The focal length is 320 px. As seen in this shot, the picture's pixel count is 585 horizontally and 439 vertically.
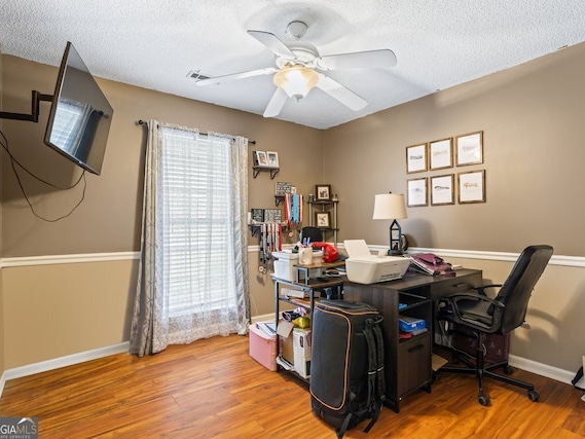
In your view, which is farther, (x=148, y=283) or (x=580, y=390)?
(x=148, y=283)

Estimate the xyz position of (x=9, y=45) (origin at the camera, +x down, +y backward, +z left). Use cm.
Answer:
(-126, -238, 205)

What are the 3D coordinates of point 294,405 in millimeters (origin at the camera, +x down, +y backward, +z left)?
(1216, -2084, -16)

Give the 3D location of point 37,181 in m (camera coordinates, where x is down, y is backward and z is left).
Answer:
(-0.30, -2.59, 2.02)

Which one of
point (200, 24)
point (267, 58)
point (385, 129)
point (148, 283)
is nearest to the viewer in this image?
point (200, 24)

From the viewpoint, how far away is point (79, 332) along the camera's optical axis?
2.75 meters

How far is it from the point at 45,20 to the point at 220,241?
7.16ft

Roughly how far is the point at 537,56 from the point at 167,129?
3.23m

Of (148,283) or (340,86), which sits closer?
(340,86)

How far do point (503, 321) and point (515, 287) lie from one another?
0.24 m

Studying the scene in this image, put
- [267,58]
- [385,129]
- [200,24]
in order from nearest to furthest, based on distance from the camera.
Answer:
[200,24], [267,58], [385,129]

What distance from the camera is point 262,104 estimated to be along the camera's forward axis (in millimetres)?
3448

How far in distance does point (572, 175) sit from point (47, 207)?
13.2ft

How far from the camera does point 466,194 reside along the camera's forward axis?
9.36 feet

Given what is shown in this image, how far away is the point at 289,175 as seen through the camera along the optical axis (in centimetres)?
404

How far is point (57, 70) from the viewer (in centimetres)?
270

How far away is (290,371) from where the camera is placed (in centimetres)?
250

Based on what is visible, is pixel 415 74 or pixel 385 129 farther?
pixel 385 129

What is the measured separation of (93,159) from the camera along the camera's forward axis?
94.5 inches

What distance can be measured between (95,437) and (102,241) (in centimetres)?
159

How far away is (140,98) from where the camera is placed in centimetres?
305

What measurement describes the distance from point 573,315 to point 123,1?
3.61 m

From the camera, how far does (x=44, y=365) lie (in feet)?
8.52
